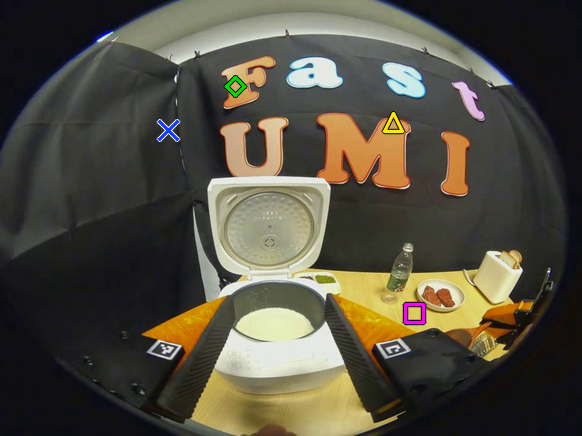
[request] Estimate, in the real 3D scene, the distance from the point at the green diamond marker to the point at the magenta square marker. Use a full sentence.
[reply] The direct distance between the point at the green diamond marker and the point at the magenta square marker works out to 51.6 inches.
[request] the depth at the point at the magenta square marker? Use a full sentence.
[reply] From the lens, the point at the magenta square marker is about 17.8 inches away.
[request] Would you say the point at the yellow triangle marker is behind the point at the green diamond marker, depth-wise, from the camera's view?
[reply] no
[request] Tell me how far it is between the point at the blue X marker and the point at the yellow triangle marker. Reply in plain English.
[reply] Straight-line distance, the point at the blue X marker to the point at the yellow triangle marker: 41.0 inches.
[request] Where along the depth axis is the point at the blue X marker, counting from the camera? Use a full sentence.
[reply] The camera's distance to the point at the blue X marker comes out to 30.0 inches.
